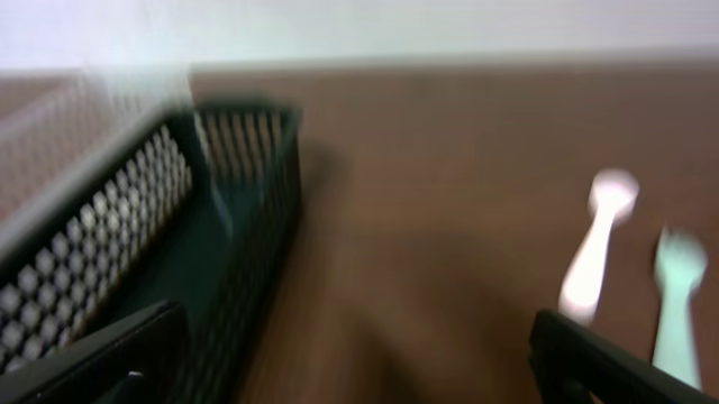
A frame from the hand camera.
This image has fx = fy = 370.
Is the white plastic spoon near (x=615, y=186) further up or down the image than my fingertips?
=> Up
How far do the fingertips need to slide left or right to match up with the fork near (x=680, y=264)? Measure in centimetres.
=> Right by 23.1 cm
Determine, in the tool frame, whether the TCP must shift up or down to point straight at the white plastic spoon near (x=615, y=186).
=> Down
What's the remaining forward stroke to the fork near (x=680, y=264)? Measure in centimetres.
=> 14.6 cm
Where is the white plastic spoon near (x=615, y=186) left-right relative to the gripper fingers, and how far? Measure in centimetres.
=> Right by 23.1 cm
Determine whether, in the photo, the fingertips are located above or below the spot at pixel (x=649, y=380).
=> Above
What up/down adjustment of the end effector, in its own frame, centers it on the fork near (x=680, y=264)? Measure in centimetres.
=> Down by 7.8 cm
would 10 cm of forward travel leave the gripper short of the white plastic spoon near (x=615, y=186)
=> Yes
